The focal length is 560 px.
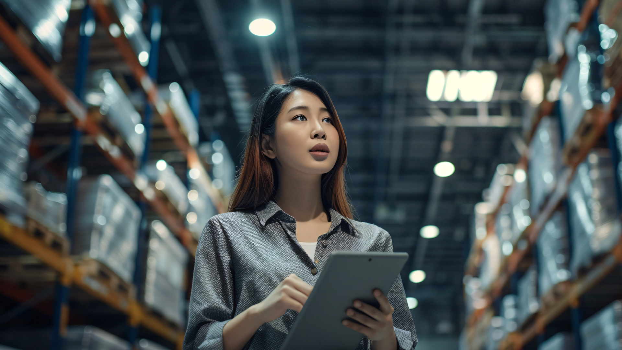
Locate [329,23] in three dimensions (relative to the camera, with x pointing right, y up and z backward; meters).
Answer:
(0.35, 2.82, -10.45)

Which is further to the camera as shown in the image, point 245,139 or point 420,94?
point 420,94

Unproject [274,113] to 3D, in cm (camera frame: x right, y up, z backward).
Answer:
(-13, 21, -196)

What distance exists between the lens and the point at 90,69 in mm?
7141

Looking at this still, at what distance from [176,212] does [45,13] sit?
4.02 meters

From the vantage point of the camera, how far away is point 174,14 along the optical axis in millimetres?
9898

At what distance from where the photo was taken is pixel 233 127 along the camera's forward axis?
12.9 metres

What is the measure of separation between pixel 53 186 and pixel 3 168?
269 centimetres

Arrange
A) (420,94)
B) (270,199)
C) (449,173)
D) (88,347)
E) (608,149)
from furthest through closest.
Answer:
1. (449,173)
2. (420,94)
3. (608,149)
4. (88,347)
5. (270,199)

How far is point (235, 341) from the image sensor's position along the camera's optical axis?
1.51 m

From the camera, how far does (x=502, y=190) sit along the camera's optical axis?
10266mm

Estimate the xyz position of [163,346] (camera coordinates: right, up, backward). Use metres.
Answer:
(-2.38, -2.76, -9.04)

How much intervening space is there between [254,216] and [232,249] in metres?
0.18

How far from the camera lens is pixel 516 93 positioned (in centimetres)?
1193

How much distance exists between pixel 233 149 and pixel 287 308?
41.6ft

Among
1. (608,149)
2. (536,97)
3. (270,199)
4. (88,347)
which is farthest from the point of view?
(536,97)

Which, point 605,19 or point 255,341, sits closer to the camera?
point 255,341

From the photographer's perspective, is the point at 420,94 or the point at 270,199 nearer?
the point at 270,199

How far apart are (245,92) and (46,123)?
629cm

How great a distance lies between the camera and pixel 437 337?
940 inches

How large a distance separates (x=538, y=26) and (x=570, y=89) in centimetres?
426

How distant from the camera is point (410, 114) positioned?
12.8 meters

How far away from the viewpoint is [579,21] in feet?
20.8
